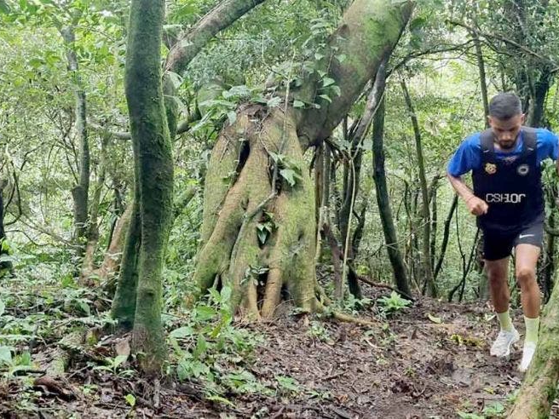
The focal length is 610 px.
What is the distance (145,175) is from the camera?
353cm

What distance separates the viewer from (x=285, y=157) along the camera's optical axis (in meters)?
7.09

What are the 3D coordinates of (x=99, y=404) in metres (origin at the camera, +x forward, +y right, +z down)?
(3.20, -0.92, 1.00)

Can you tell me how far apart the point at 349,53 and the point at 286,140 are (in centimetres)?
162

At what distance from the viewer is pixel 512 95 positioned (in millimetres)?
4905

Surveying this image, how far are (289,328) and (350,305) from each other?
5.43ft

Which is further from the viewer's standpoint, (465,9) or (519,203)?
(465,9)

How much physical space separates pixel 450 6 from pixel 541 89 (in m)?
2.25

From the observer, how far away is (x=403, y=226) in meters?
18.7

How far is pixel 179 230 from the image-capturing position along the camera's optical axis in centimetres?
901

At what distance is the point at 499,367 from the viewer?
18.2 ft

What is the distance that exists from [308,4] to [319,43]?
91 cm

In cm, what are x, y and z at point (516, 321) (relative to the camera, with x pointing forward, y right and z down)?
(778, 308, 146)

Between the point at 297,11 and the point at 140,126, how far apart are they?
5.21m

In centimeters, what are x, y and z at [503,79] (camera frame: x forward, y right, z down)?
(1125, 419, -243)

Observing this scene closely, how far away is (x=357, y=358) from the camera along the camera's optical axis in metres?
5.63

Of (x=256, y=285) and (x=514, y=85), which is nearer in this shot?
(x=256, y=285)

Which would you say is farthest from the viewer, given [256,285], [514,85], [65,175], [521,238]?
[65,175]

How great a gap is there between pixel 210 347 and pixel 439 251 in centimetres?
1685

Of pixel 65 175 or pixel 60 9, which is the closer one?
pixel 60 9

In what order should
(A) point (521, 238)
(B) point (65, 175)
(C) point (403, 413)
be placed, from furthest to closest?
(B) point (65, 175)
(A) point (521, 238)
(C) point (403, 413)

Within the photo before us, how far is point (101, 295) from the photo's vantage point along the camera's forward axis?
204 inches

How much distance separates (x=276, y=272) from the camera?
642cm
